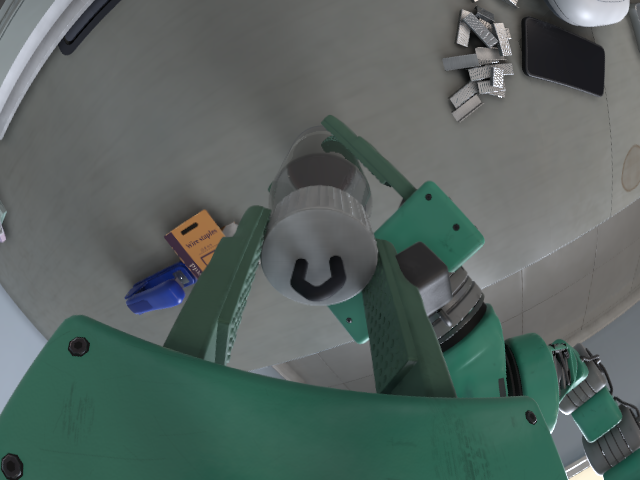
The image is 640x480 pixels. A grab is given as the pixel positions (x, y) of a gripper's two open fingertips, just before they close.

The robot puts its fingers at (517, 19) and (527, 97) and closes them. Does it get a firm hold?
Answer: No

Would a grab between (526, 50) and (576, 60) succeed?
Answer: No

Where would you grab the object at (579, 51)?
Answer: [[565, 24], [565, 94]]

